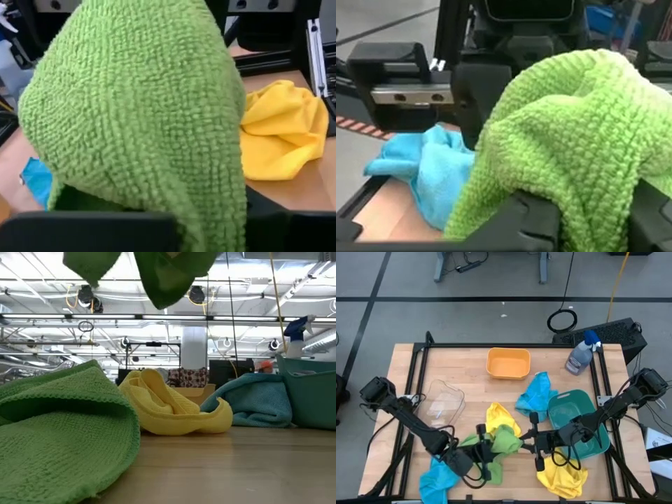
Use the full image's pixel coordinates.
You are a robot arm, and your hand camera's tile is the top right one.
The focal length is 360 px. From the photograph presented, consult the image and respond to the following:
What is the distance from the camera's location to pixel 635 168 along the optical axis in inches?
2.99

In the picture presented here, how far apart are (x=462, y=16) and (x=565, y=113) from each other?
471mm

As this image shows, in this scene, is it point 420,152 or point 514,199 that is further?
point 420,152

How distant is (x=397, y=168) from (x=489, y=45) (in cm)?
30.1

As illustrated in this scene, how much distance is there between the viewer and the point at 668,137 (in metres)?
0.082

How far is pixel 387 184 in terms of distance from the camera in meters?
0.463

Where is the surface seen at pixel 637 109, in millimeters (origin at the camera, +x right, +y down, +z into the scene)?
(31, -4, 82)

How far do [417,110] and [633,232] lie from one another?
0.556 ft

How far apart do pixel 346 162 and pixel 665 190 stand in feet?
6.169

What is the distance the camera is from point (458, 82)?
0.577 feet

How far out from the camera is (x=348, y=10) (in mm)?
3517

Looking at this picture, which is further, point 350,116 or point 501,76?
point 350,116

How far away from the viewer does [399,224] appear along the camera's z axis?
412 mm

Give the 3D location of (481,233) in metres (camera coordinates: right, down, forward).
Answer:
(-0.004, 0.018, 0.062)

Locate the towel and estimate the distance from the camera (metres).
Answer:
(578, 207), 0.074 metres

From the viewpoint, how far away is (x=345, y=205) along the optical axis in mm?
425

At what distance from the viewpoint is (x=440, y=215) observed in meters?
0.402

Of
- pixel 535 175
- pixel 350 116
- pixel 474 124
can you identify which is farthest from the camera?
pixel 350 116
